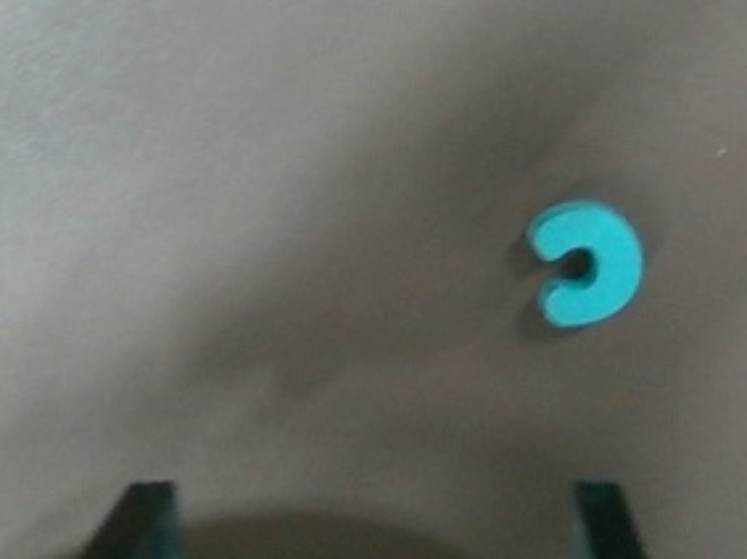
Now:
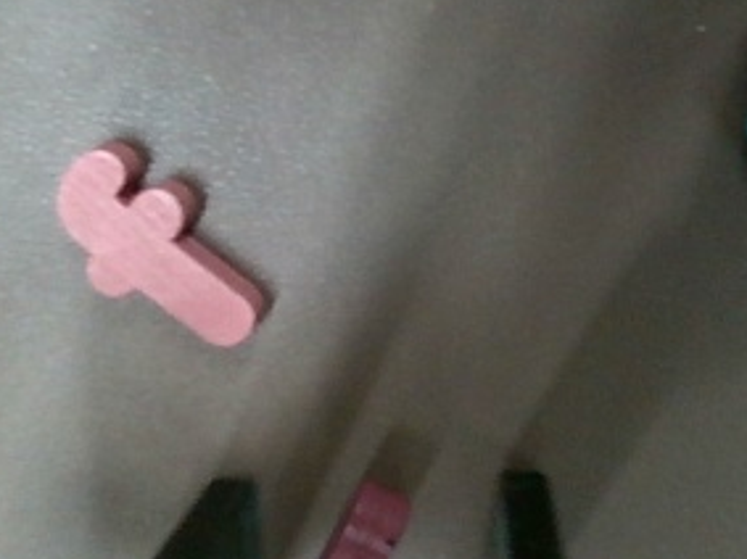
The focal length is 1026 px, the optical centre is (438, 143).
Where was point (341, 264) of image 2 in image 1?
out of view
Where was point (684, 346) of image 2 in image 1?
out of view
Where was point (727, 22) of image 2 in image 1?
out of view
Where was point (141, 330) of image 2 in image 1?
out of view
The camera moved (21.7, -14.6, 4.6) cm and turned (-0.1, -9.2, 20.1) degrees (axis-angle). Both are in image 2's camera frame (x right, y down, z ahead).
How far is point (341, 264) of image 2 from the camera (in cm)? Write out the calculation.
Same point in image 1: out of view, so can't triangulate
Depth ≈ 14.8 cm
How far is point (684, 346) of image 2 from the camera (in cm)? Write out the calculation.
Same point in image 1: out of view, so can't triangulate
Depth ≈ 15.2 cm
